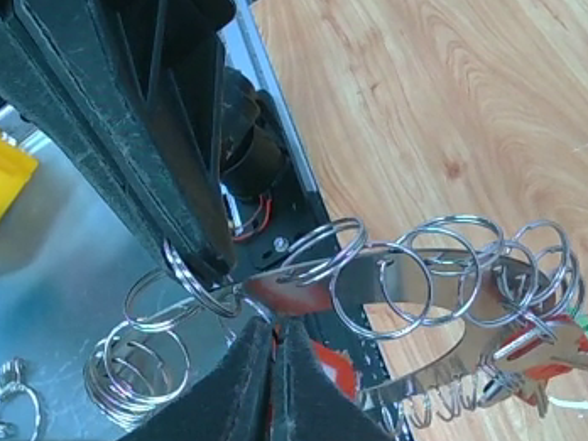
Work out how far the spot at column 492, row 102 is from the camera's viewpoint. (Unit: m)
The spot at column 492, row 102 sits about 0.558 m away.

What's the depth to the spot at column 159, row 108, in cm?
14.8 cm, roughly.

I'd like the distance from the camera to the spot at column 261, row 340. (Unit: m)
I'd estimate 0.126 m.

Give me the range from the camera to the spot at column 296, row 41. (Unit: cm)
71.6 cm or so.

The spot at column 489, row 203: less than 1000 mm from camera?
Yes

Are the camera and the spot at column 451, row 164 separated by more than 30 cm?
Yes

